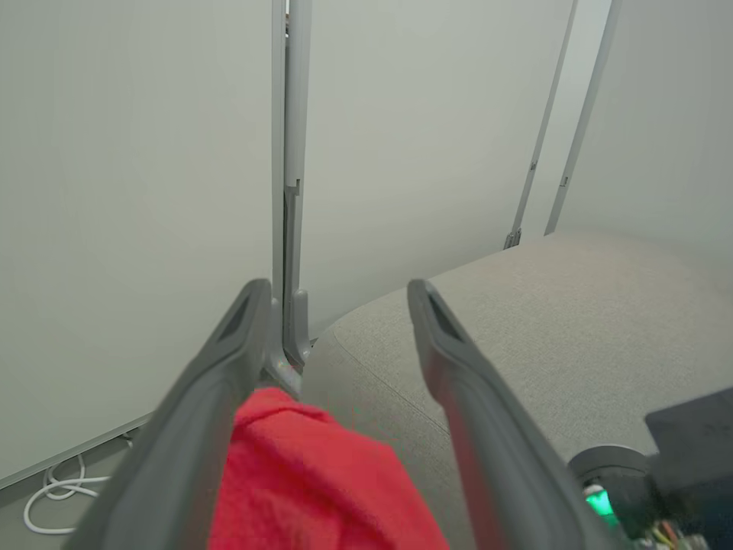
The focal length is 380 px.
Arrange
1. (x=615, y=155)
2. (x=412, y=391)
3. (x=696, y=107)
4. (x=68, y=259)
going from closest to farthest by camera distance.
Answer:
(x=412, y=391) < (x=68, y=259) < (x=696, y=107) < (x=615, y=155)

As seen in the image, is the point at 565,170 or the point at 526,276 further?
the point at 565,170

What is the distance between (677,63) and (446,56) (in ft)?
2.328

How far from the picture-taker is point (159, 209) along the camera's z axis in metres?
0.584

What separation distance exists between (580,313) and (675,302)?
0.765ft

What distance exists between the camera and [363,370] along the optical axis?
1.670ft

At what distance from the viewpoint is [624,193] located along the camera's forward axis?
1.227m

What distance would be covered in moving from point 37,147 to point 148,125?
0.142m

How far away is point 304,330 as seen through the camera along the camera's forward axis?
0.915m

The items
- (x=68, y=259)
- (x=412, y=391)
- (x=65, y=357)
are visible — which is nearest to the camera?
(x=412, y=391)

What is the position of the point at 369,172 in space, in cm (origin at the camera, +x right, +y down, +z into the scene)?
(0.9, -24.3, 87.5)

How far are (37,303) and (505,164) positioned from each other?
1307 millimetres

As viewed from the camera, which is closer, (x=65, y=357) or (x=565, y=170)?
(x=65, y=357)

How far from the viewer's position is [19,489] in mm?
617

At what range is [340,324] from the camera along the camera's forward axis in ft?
1.979

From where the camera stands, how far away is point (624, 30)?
1099 mm

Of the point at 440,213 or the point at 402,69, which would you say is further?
the point at 440,213

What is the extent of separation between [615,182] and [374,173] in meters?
0.887

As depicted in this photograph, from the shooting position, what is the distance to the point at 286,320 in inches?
34.80

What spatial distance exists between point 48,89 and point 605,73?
1.443 metres

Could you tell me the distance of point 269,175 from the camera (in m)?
0.701

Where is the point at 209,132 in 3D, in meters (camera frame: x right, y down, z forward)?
(-0.257, -0.235, 0.594)

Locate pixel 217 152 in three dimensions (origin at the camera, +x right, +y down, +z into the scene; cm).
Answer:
(-25.2, -20.8, 61.5)
